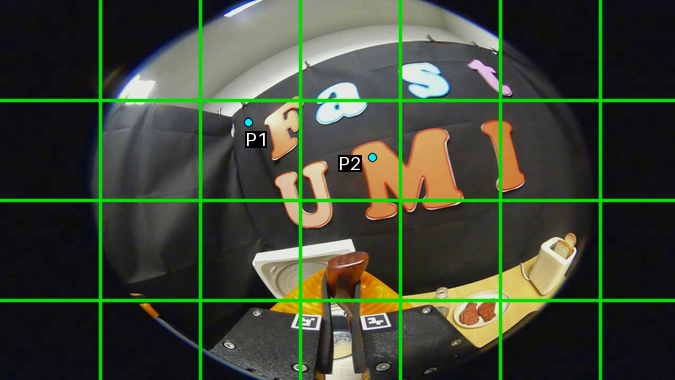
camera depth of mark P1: 859 millimeters.
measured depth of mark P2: 594 millimeters.
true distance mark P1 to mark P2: 824 millimeters.
